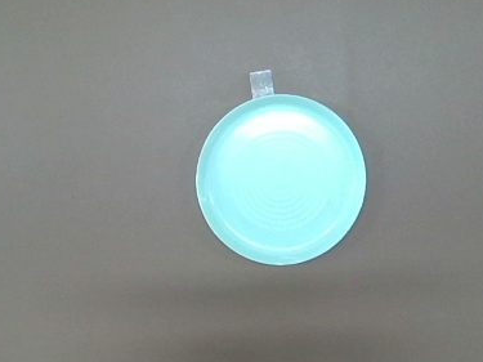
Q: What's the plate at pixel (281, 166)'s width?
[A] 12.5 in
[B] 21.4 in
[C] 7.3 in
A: C
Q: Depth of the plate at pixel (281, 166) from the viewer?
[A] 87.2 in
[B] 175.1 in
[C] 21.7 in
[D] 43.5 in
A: C
